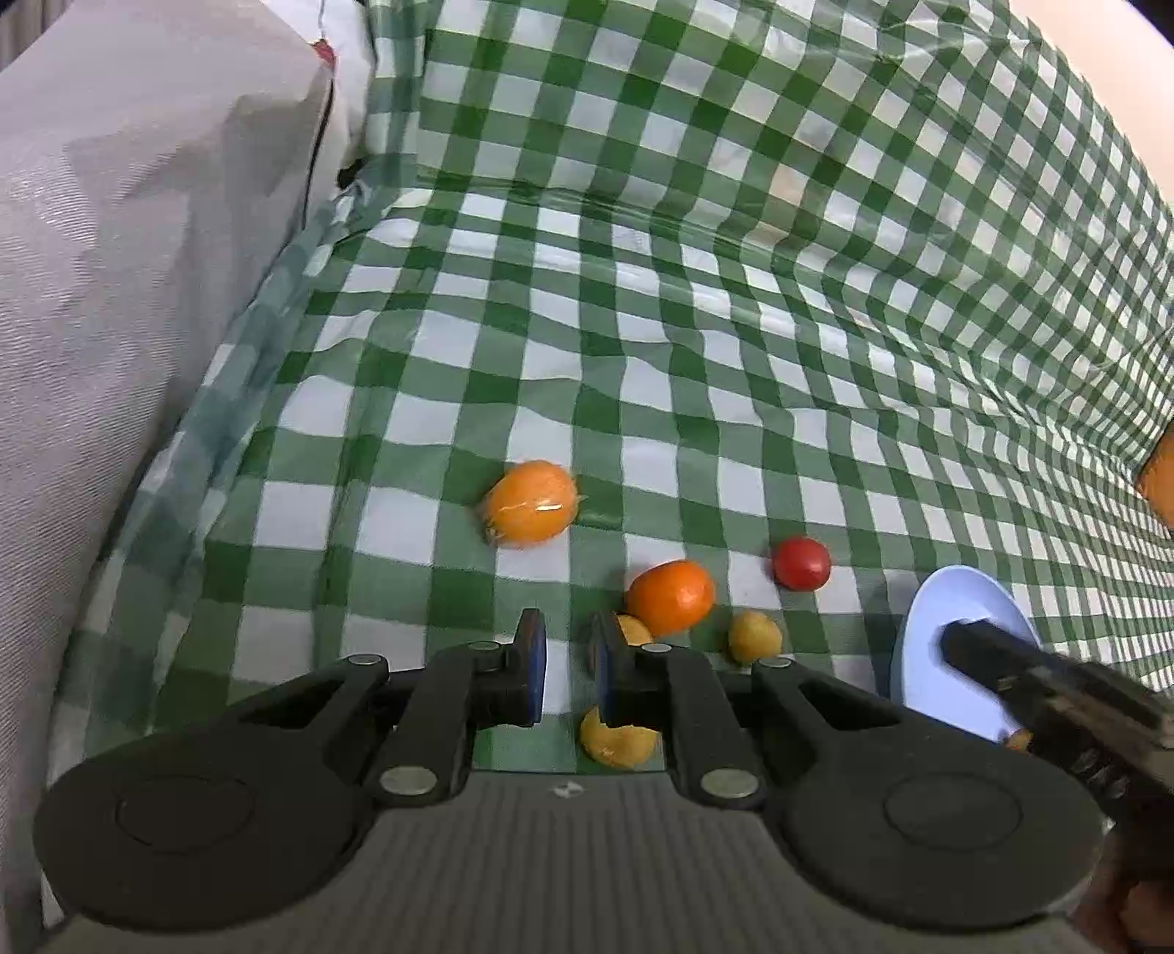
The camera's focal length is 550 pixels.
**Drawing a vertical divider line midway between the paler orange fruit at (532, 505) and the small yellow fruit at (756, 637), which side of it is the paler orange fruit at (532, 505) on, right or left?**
Left

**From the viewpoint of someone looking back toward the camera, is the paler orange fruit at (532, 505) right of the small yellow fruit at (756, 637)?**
Yes

